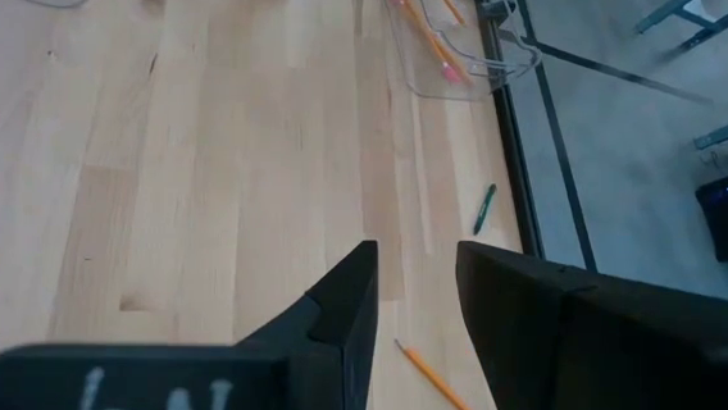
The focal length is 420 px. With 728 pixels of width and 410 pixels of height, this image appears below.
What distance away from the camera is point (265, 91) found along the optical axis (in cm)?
49.0

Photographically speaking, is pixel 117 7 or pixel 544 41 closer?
pixel 117 7

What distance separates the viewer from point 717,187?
2474 millimetres

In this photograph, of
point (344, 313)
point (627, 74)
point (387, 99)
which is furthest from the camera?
point (627, 74)

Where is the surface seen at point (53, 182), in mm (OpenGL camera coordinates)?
(-275, 20, -369)

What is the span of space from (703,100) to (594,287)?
13.119 ft

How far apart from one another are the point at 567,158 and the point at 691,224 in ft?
3.30

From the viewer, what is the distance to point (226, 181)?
43.5 cm

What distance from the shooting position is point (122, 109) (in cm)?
41.5

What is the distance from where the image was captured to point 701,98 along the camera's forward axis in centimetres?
305.2

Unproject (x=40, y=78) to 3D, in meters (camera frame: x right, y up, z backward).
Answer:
(-0.306, 0.120, -0.393)

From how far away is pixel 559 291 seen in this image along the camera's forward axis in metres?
0.06

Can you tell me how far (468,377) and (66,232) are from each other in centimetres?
43.0

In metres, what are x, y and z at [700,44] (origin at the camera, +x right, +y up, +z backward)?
(2.791, 1.334, -3.326)

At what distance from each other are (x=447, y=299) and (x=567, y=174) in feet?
6.14

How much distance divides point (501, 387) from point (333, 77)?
506 mm

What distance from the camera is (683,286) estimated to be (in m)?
2.19

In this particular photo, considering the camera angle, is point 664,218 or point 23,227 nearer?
point 23,227

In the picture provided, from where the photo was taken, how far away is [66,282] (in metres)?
0.35

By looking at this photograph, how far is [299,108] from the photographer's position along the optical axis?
503mm

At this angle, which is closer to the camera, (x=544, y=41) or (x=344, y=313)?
(x=344, y=313)

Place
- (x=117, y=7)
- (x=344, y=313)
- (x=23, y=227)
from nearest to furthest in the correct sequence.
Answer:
(x=344, y=313), (x=23, y=227), (x=117, y=7)

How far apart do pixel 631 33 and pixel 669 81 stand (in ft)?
1.46
